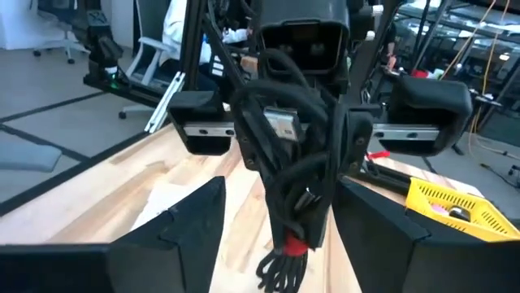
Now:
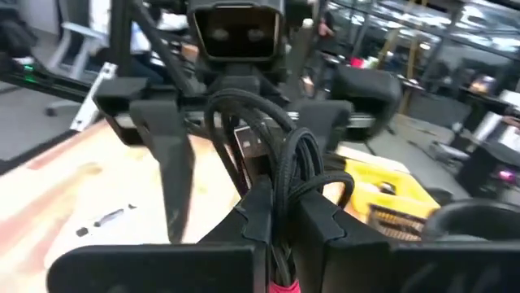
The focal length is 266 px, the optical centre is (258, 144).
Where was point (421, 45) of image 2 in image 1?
[500, 56]
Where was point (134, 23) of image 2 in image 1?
[204, 37]
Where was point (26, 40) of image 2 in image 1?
[115, 52]
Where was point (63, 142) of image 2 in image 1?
[138, 141]
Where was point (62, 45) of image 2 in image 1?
[137, 57]
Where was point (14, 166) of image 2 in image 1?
[100, 160]
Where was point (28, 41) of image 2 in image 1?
[116, 53]
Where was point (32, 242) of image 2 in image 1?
[112, 227]
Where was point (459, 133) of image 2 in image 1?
out of view
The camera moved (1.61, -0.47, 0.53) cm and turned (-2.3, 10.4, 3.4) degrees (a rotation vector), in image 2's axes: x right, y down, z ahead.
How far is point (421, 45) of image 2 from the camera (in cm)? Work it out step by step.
In image 1: (500, 56)
Lens distortion: small
With the camera's turn undone = (500, 56) rotated by (2.3, -10.4, -3.4) degrees = (421, 45)
Disparity in x = 421 - 421 = 0 px, too small to triangulate
Depth ≈ 399.2 cm
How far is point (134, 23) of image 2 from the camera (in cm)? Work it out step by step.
In image 1: (204, 37)
Lens distortion: small
With the camera's turn undone = (204, 37) rotated by (2.3, -10.4, -3.4) degrees = (142, 23)
Disparity in x = 142 - 134 = 8 px, too small to triangulate
Depth ≈ 51.6 cm
